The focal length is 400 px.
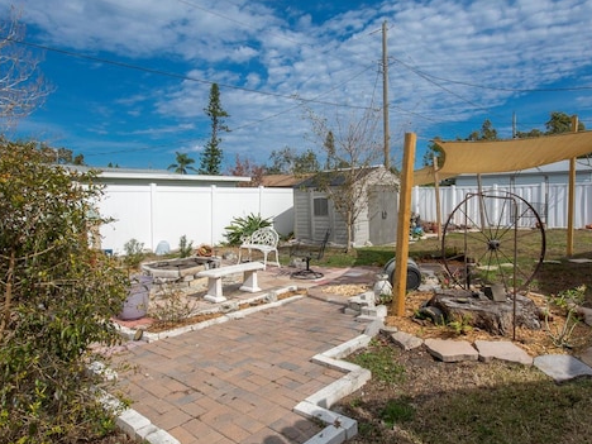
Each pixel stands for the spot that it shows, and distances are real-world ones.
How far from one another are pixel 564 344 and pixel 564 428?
155 cm

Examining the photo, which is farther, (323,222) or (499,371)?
(323,222)

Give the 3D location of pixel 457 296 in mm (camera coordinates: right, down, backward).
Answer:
(1928, 888, -4678)

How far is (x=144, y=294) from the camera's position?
18.0 feet

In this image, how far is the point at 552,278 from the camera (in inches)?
259

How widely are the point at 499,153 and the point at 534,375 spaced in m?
3.58

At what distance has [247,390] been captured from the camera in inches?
126

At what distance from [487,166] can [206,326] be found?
5187 mm

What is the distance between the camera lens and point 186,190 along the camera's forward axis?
12.1 meters

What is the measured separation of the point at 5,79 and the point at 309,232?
842 cm

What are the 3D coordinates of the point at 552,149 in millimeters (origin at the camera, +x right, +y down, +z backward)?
(3802, -1071, -5683)

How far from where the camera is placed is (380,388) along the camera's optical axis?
10.3ft

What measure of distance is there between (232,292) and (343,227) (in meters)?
5.55

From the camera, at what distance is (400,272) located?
188 inches

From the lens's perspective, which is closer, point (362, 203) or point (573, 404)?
point (573, 404)

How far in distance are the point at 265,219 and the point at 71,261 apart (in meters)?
11.4

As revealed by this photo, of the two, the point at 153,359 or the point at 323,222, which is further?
the point at 323,222

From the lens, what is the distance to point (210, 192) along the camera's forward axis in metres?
12.6

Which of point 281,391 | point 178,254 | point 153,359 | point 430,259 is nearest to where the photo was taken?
point 281,391

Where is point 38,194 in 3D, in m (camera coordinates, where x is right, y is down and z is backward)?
(-1.25, -0.14, -2.09)

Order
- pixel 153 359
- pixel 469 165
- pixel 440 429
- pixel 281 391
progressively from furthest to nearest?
pixel 469 165
pixel 153 359
pixel 281 391
pixel 440 429

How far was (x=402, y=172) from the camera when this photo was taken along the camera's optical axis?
15.9 ft

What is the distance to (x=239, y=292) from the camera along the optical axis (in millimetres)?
6659
